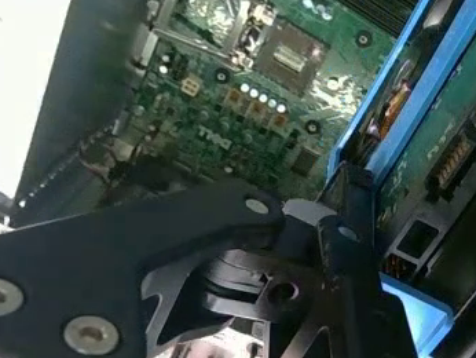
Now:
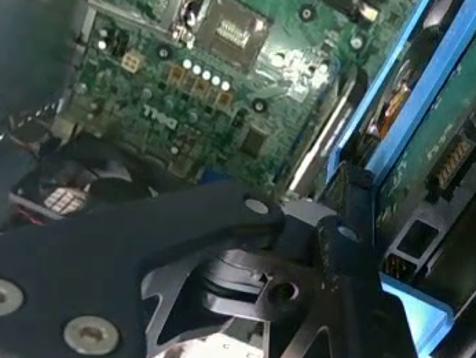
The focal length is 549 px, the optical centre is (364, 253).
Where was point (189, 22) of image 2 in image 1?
[248, 48]
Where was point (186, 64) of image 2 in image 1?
[243, 87]
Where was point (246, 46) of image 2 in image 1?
[303, 70]
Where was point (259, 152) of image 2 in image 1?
[310, 171]
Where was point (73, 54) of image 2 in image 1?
[132, 77]
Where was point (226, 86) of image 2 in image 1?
[281, 108]
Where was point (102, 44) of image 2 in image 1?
[163, 69]
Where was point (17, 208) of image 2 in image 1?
hidden
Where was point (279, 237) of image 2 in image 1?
on the gripper
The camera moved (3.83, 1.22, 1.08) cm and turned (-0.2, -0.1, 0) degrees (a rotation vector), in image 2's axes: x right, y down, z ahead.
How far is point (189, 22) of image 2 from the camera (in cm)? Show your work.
Same point in image 1: (248, 48)
Lens distortion: small
Without the rotation = (248, 48) rotated by (0.2, 0.1, 0) degrees = (249, 46)
Parallax in x = 249 - 189 = 60 px
Pixels from centre = 249 - 364 = -115 px
Depth = (focal length * move right - pixels from centre * move ahead) / parallax = (549 * 3.83 - (-115) * 1.08) / 60 = (2102.67 - (-124.2)) / 60 = 2226.87 / 60 = 37.1 cm
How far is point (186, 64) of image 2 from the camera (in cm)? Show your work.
Same point in image 1: (243, 87)
Lens distortion: small
Without the rotation = (243, 87) rotated by (0.2, 0.1, 0) degrees = (244, 85)
Parallax in x = 244 - 186 = 58 px
Pixels from centre = 244 - 364 = -120 px
Depth = (focal length * move right - pixels from centre * move ahead) / parallax = (549 * 3.83 - (-120) * 1.08) / 58 = (2102.67 - (-129.6)) / 58 = 2232.27 / 58 = 38.5 cm
